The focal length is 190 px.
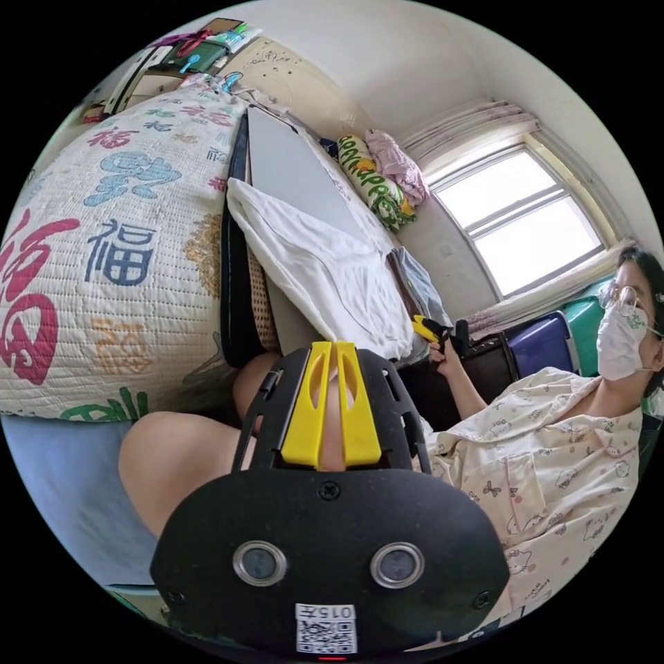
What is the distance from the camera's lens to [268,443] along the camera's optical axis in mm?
63

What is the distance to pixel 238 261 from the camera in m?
0.239

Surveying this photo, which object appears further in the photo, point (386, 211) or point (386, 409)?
point (386, 211)

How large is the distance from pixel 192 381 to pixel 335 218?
592 mm

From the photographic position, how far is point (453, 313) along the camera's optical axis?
60.83 inches

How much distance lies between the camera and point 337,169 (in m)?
1.288

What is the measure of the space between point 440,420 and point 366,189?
5.890ft

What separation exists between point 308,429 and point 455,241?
82.88 inches

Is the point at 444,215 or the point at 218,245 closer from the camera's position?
the point at 218,245

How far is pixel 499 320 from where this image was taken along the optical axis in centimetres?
114.3

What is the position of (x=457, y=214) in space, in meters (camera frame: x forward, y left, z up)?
(1.657, -1.404, 1.417)

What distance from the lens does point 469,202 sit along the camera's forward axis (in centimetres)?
154.5

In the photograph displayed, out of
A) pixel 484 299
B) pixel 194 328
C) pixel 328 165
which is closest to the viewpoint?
pixel 194 328

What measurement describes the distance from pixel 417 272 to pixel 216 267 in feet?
3.350

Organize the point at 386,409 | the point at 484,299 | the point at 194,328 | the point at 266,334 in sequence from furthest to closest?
the point at 484,299, the point at 266,334, the point at 194,328, the point at 386,409

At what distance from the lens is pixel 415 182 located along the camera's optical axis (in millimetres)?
1324

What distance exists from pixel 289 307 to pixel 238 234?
143mm

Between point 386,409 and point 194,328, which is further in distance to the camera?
point 194,328

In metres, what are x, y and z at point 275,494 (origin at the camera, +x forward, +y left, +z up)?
(0.044, 0.016, -0.044)

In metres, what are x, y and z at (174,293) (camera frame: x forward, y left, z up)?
(0.172, 0.178, 0.052)

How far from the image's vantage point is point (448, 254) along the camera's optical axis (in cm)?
155.8

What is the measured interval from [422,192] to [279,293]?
2037mm

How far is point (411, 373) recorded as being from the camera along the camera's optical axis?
3.852 feet
